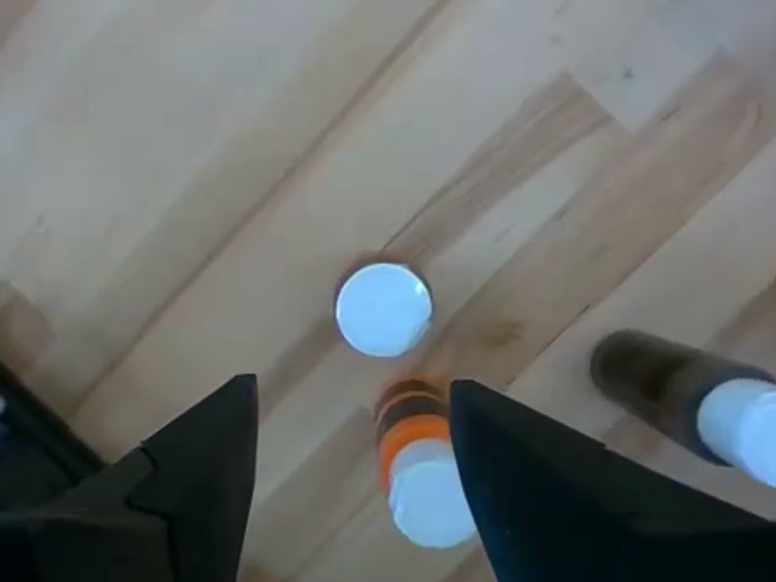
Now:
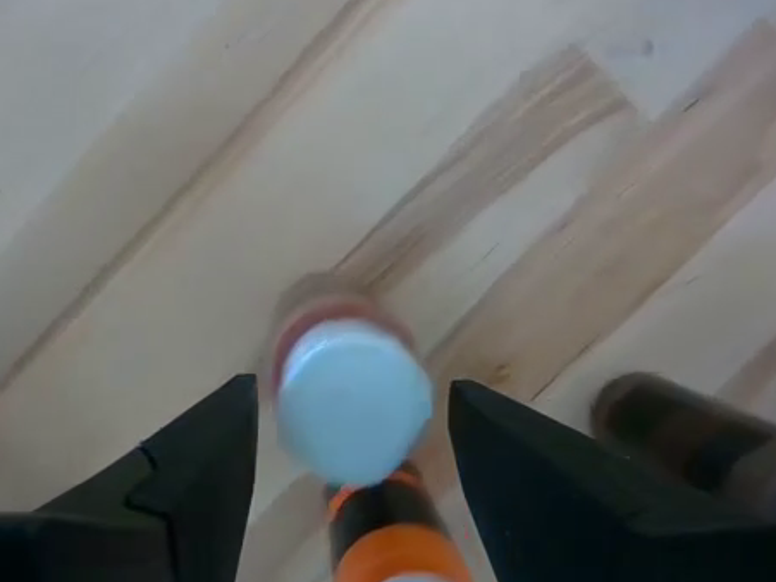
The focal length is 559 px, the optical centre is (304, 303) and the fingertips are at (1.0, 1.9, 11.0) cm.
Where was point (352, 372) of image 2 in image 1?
[380, 293]
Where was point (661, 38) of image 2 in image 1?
[638, 67]
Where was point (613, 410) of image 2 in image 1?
[608, 359]
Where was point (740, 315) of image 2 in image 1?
[717, 285]
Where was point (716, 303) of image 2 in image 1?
[695, 275]
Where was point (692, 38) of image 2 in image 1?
[663, 67]
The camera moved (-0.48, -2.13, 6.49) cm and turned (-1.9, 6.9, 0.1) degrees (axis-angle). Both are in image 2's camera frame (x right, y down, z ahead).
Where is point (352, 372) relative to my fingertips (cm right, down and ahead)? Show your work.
Same point in image 1: (380, 293)
Lens distortion: small
Without the rotation = (380, 293) rotated by (1.9, -6.9, -0.1) degrees = (312, 275)
Parallax in y = 275 - 372 = -97 px
Pixels from centre = 275 - 303 = -28 px
Depth = (focal length * move down - pixels from centre * move ahead) / parallax = (559 * (-2.13) - (-28) * 6.49) / (-97) = (-1190.67 - (-181.72)) / (-97) = -1008.95 / (-97) = 10.4 cm
Right of the camera = (x - centre x) * depth / focal length = (352 - 304) * 10.4 / 559 = 0.9 cm
Down from the camera = (y - centre y) * depth / focal length = (372 - 303) * 10.4 / 559 = 1.3 cm
From the fingertips = (right, down, depth) - fingertips = (0.9, 1.3, 10.4) - (1.0, 1.9, 11.0) = (-0.1, -0.6, -0.6) cm
Between the fingers? yes
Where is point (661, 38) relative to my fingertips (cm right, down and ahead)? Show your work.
Same point in image 1: (638, 67)
Lens distortion: small
Without the rotation = (638, 67) rotated by (1.9, -6.9, -0.1) degrees = (556, 60)
Parallax in x = 556 - 661 = -105 px
Pixels from centre = 556 - 304 = 252 px
Depth = (focal length * move right - pixels from centre * move ahead) / parallax = (559 * (-0.48) - 252 * 6.49) / (-105) = (-268.32 - 1635.48) / (-105) = -1903.8 / (-105) = 18.1 cm
Right of the camera ~ 11.7 cm
Down from the camera ~ -8.7 cm
From the fingertips = (right, down, depth) - fingertips = (11.7, -8.7, 18.1) - (1.0, 1.9, 11.0) = (10.7, -10.6, 7.1) cm
Between the fingers? no
